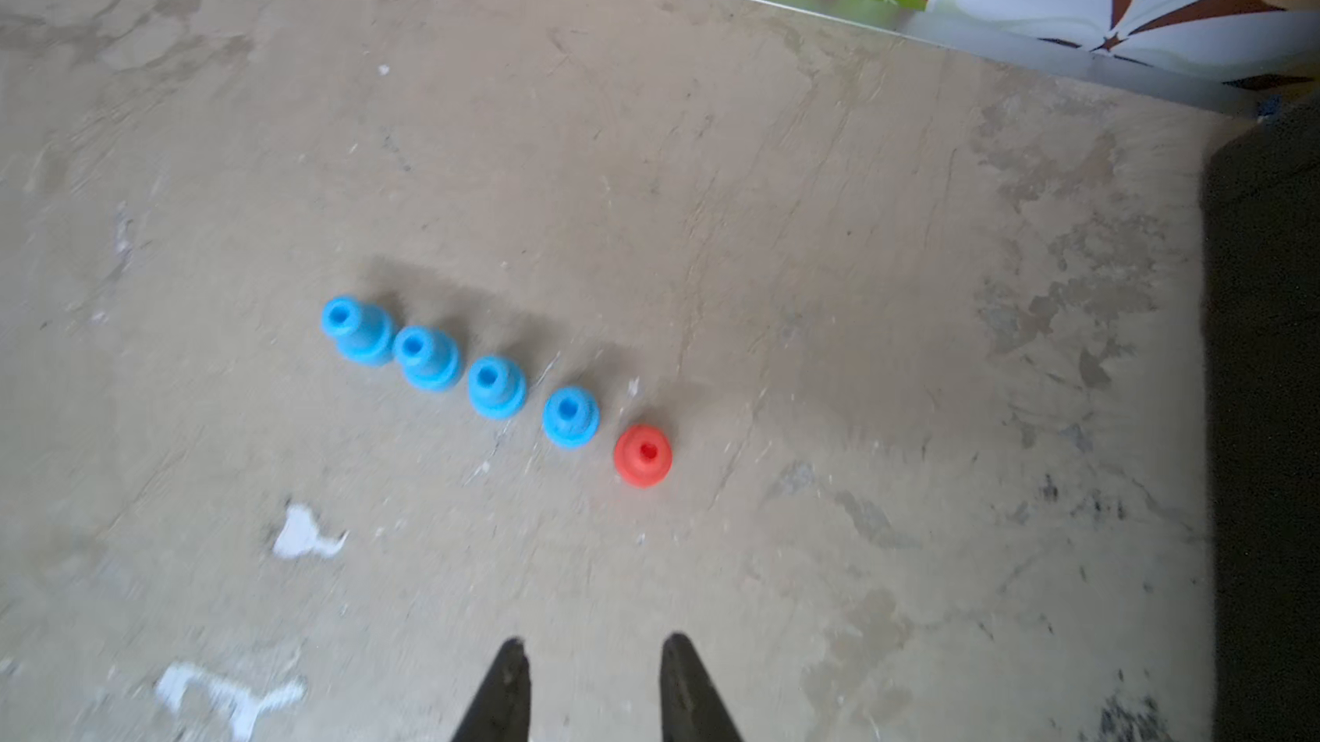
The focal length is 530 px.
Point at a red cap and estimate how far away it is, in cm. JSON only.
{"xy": [644, 455], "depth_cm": 21.7}
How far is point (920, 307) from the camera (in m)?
0.272
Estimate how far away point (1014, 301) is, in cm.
27.4
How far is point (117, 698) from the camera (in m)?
0.221
